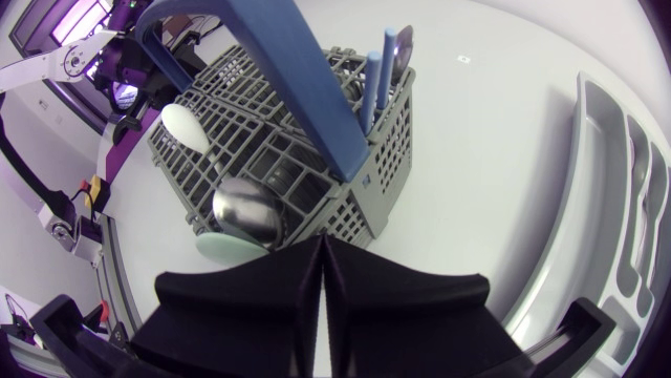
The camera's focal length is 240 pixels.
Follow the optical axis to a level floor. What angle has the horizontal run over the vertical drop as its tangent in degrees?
30 degrees
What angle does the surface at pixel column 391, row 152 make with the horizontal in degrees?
89 degrees
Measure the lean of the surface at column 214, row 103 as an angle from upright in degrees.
84 degrees
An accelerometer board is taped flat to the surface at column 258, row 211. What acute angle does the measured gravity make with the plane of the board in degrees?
45 degrees
